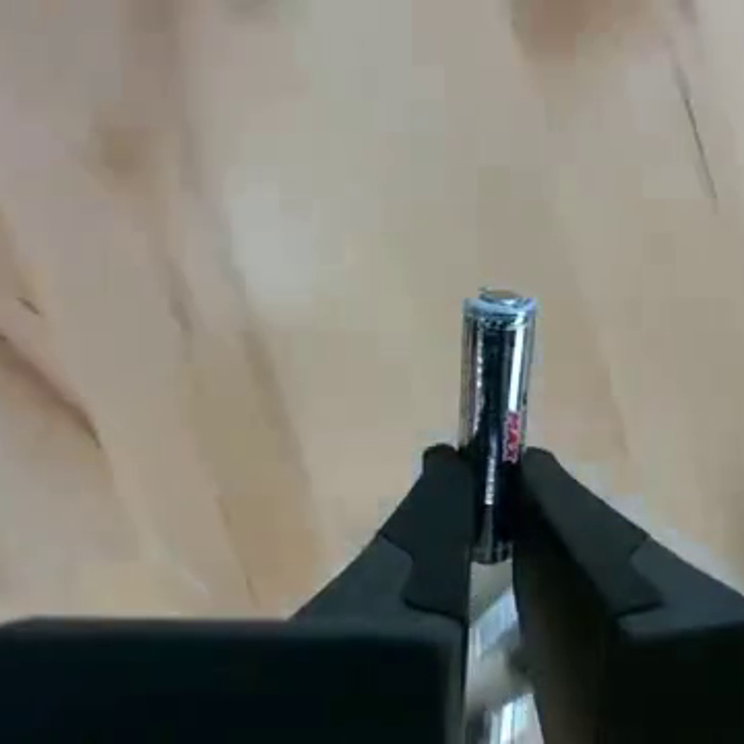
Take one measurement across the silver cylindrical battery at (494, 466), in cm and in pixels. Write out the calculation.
Actual size ~ 3.9 cm
Endpoints: (492, 563), (500, 292)
Apparent size = sqrt((500 - 492)**2 + (563 - 292)**2) = 271 px
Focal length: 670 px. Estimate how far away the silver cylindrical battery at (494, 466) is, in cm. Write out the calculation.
Depth = focal length * actual size / apparent size = 670 * 3.9 / 271 = 9.6 cm
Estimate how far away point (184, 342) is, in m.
0.178
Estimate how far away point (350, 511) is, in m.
0.187
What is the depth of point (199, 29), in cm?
16.8
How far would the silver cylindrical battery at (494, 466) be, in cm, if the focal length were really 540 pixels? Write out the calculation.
Depth = focal length * actual size / apparent size = 540 * 3.9 / 271 = 7.8 cm
